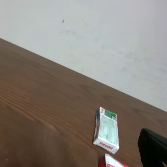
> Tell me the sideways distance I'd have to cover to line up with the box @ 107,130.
Right by 10 cm.
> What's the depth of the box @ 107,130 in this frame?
34 cm.
